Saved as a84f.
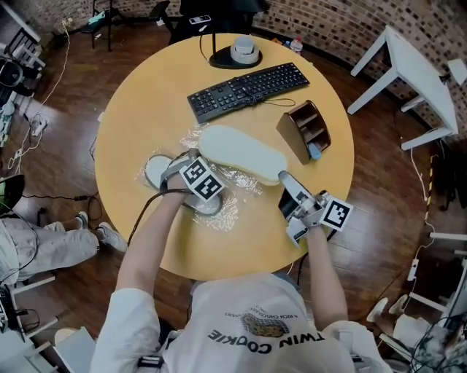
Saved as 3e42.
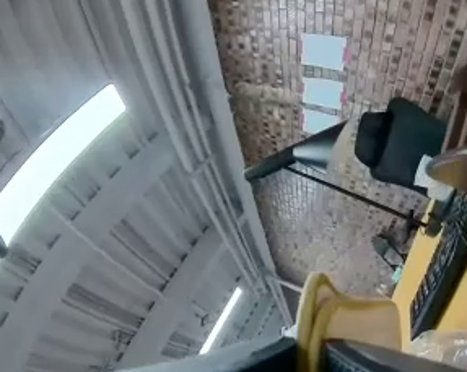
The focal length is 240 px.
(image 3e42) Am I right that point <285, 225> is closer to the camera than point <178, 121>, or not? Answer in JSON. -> {"estimate": false}
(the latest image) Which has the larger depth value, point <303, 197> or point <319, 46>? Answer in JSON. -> {"estimate": "point <303, 197>"}
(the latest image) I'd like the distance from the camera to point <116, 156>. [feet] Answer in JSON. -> {"estimate_ft": 7.4}
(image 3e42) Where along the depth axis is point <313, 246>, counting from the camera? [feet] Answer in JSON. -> {"estimate_ft": 10.4}
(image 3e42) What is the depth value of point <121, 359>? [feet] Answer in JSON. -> {"estimate_ft": 8.6}
